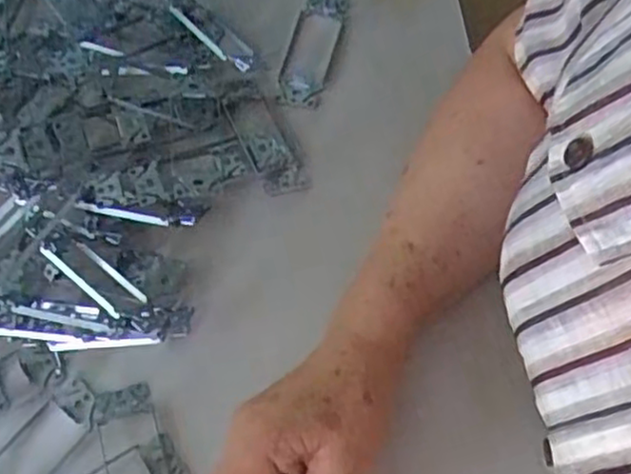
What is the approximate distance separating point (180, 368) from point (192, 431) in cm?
4.0

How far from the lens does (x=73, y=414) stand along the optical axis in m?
0.43

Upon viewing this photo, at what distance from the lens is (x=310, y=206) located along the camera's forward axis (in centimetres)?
49.2

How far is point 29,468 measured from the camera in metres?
0.42

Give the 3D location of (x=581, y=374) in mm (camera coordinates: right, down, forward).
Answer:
(111, 58, 295)

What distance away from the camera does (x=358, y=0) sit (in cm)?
56.8

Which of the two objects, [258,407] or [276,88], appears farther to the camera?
[276,88]

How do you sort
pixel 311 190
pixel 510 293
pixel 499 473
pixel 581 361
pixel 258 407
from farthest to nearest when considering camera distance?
pixel 311 190, pixel 499 473, pixel 258 407, pixel 510 293, pixel 581 361

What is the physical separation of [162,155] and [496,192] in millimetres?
232

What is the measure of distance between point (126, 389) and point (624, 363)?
0.969ft

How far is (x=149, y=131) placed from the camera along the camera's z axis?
19.68 inches

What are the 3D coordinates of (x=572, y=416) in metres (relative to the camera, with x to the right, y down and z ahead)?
(0.110, 0.077, 0.299)

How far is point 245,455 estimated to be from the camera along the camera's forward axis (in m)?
0.35

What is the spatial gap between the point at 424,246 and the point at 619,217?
150mm

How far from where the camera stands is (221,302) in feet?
1.51

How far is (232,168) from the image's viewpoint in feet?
1.61

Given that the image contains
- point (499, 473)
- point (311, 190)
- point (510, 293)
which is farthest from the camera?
point (311, 190)

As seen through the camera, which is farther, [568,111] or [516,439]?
[516,439]

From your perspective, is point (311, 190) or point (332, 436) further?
point (311, 190)

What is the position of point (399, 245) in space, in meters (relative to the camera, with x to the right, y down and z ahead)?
(0.050, 0.005, 0.416)

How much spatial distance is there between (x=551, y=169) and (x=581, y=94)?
3.3cm

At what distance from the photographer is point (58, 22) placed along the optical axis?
0.57 m

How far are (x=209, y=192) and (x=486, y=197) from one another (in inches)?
7.24
